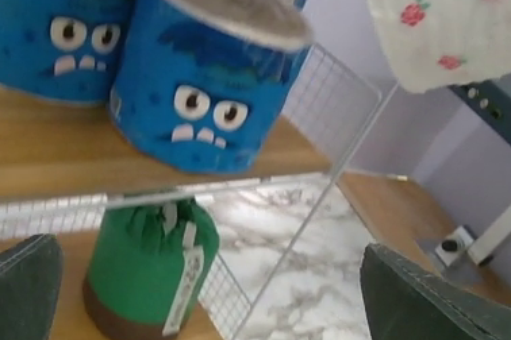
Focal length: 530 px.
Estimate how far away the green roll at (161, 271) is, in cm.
48.3
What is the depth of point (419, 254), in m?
0.872
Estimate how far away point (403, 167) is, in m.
1.097
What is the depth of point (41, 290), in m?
0.133
